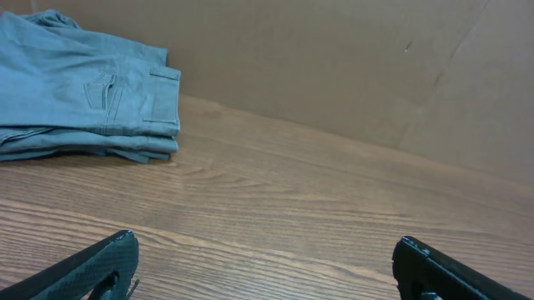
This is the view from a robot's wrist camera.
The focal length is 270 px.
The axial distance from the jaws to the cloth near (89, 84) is 31.8cm.
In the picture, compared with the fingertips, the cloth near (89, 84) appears higher.
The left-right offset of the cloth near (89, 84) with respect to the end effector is 25.8cm left.
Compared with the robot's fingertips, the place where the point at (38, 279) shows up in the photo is lower.
